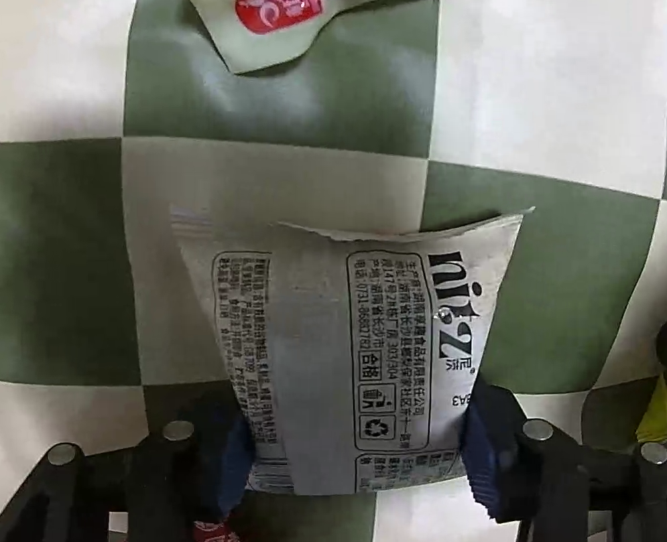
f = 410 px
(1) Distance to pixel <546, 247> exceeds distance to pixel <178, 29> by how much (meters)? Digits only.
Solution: 0.022
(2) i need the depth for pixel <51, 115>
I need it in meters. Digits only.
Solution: 0.095
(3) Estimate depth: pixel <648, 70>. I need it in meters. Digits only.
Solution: 0.094
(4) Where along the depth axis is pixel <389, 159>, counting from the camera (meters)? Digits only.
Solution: 0.104
